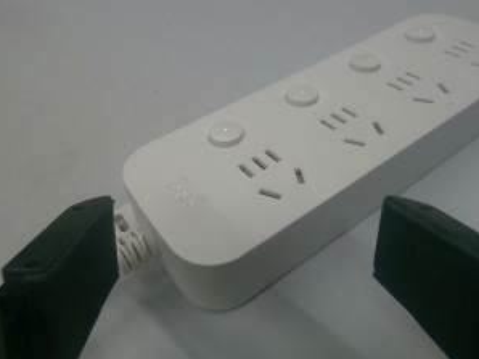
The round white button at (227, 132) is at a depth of 14.1 cm.
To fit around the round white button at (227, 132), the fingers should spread 1.4 cm.
